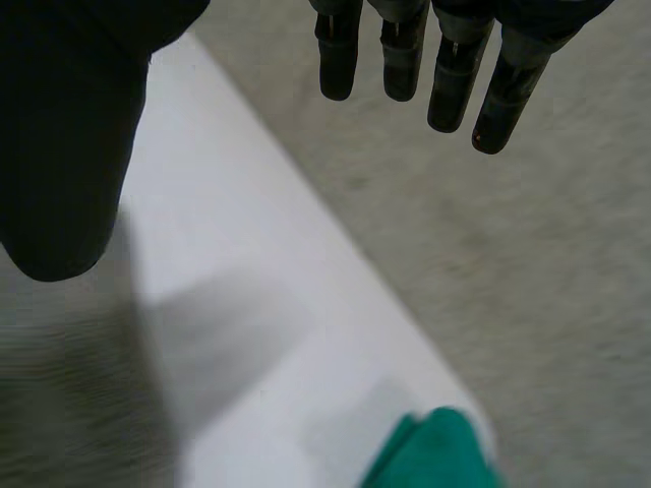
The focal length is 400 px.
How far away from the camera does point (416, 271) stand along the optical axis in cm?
64.9

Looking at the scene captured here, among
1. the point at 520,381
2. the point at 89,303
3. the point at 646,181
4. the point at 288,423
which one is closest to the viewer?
the point at 89,303

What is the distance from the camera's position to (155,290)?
0.290m

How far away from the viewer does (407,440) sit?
0.387 meters

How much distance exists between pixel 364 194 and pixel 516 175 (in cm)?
22.8

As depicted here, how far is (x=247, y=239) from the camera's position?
1.405 feet

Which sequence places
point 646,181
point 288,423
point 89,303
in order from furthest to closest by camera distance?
point 646,181 → point 288,423 → point 89,303

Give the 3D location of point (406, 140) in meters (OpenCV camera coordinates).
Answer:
(0.131, -0.156, 0.623)

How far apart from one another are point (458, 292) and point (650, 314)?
0.250m

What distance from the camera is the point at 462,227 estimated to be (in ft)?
2.010

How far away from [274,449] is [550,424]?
523 millimetres

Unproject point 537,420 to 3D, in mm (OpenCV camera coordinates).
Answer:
(334, 278, 614)

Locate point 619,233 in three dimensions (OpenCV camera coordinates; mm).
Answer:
(405, -10, 539)

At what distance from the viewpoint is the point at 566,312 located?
0.578 m

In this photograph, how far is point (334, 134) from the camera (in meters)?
0.664

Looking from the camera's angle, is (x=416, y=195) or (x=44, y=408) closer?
(x=44, y=408)

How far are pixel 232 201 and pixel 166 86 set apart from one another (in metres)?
0.187

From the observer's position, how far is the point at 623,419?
1.874 ft

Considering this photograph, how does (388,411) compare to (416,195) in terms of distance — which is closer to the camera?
(388,411)

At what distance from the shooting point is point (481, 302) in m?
0.619

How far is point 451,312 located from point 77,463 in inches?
21.74

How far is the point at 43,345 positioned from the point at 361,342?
340mm
